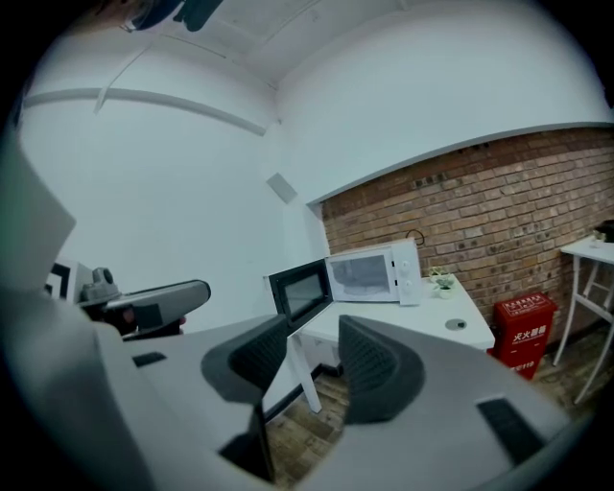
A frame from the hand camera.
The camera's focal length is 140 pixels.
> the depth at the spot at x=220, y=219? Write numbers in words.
seventy-four centimetres
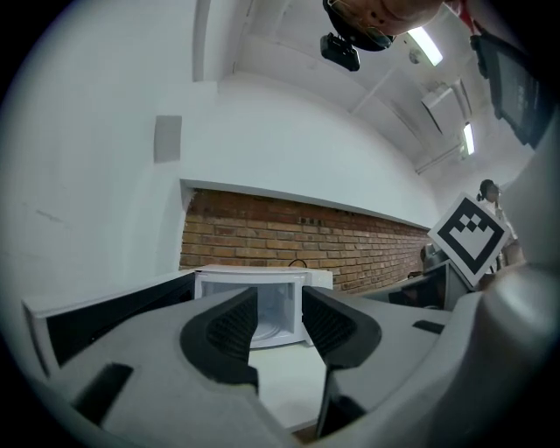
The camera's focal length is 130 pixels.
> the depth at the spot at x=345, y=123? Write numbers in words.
one hundred thirty-three centimetres
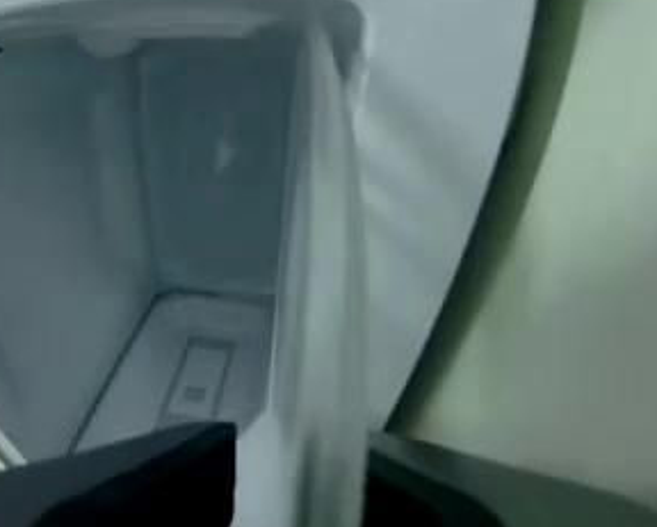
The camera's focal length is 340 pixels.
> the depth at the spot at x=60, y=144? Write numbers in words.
eighteen centimetres
